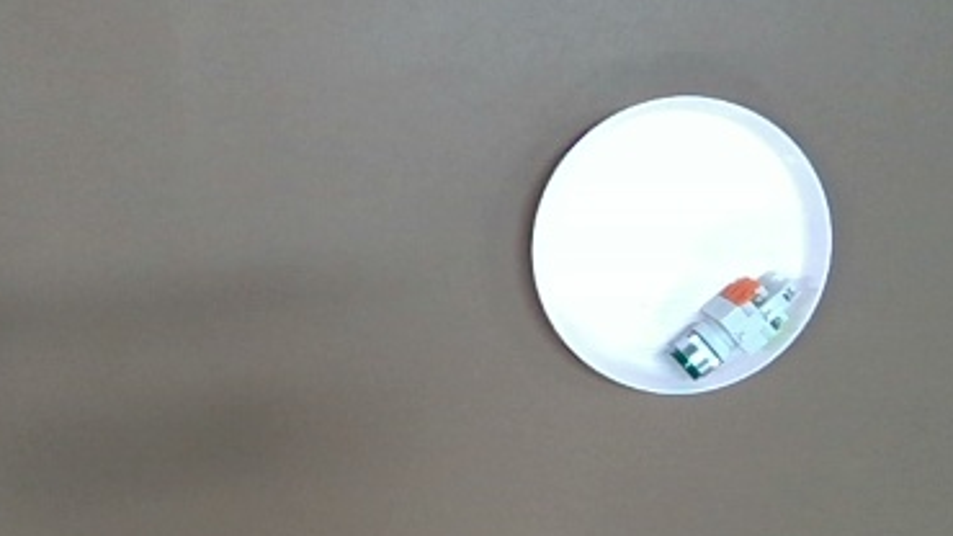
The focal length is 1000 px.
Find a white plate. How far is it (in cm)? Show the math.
Location: (688, 194)
Edges: (531, 246), (830, 246)
Size in pixels = 830 - 531 = 299 px
Physical size ≈ 18.7 cm
Distance = focal length * physical size / size in pixels = 1000 * 18.7 / 299 = 62.5 cm
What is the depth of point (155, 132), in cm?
62.4
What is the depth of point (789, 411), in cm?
64.4
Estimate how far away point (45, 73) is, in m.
0.620
